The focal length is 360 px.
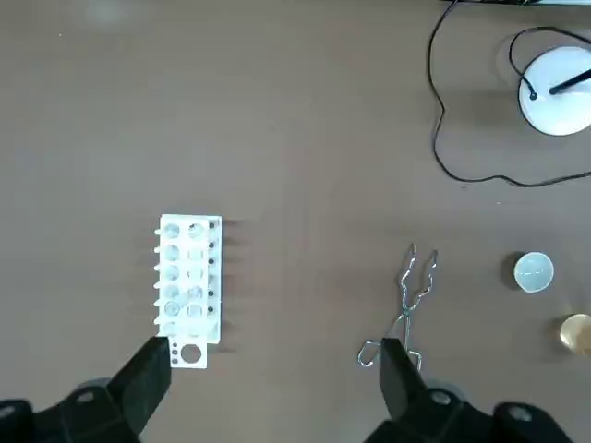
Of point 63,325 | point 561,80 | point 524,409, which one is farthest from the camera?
point 63,325

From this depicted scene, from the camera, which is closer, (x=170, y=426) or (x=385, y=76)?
(x=385, y=76)

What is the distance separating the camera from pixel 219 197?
23.67 inches

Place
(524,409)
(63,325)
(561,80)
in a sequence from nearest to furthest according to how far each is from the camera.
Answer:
1. (524,409)
2. (561,80)
3. (63,325)

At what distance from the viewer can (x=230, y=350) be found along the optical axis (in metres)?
0.625

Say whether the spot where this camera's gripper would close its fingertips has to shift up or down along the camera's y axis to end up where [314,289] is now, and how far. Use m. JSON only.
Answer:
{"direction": "down", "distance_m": 0.057}

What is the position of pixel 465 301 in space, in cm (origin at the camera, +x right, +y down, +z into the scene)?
(29.2, 13.0, 61.7)

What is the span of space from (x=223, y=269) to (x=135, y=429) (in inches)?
20.03

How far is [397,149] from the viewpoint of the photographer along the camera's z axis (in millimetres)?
594

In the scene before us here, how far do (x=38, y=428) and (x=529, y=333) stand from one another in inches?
28.50

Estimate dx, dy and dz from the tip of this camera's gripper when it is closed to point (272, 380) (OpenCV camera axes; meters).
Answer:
(-0.034, 0.221, 0.474)

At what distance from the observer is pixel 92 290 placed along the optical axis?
615mm

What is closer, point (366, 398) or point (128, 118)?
point (128, 118)

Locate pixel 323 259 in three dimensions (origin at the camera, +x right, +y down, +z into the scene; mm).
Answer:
(45, 56, 611)

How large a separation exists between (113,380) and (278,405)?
1.946 feet

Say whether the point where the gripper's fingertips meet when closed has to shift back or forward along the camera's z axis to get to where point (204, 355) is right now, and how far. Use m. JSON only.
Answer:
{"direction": "forward", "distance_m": 0.371}

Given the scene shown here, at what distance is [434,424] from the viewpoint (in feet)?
0.278

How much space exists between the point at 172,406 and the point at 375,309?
0.399 metres

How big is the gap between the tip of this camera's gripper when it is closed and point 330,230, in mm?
457

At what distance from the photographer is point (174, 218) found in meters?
0.509

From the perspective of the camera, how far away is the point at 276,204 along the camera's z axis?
60.2cm

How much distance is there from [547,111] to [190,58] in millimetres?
588

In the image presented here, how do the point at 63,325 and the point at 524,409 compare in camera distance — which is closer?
the point at 524,409

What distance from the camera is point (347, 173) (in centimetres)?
59.8

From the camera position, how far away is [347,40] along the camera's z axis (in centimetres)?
57.9

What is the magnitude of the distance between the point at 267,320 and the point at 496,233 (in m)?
0.419

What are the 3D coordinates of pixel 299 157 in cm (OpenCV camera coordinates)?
(0.4, -11.5, 59.6)
